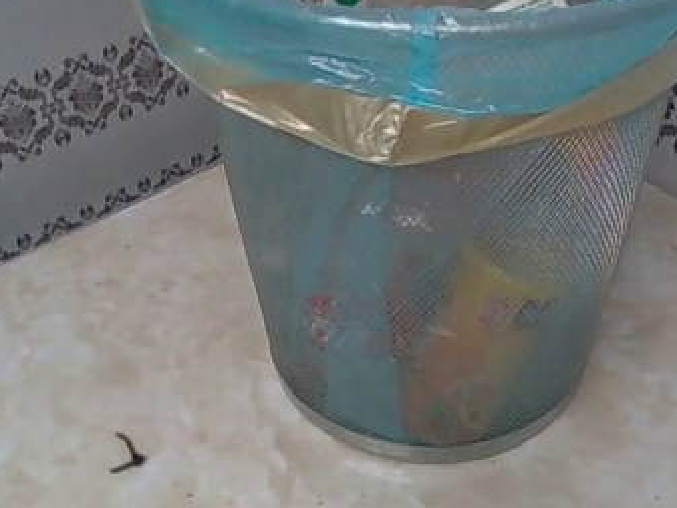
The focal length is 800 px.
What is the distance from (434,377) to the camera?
1.356 feet

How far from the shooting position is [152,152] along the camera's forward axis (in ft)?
2.505

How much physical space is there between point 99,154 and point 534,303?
473mm

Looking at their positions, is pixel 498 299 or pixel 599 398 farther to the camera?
pixel 599 398

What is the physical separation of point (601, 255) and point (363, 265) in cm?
12.4

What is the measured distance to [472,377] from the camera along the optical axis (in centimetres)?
41.3

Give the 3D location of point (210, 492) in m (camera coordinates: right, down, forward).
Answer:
(-0.073, 0.138, 0.460)

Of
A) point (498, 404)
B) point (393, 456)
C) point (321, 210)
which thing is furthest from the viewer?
point (393, 456)

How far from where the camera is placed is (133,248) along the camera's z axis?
639 millimetres

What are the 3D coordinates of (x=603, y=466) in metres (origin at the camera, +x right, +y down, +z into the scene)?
(0.157, 0.126, 0.454)

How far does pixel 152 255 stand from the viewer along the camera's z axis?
24.84 inches

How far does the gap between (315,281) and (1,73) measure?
37.9cm

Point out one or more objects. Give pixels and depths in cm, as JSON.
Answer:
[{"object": "blue liner", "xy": [430, 55], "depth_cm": 27.3}]

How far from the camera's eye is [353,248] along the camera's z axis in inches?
14.30

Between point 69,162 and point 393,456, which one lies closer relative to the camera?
point 393,456

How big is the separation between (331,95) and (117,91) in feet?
1.522

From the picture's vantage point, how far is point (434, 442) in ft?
1.464

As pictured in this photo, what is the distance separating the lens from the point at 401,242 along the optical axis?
0.352 metres
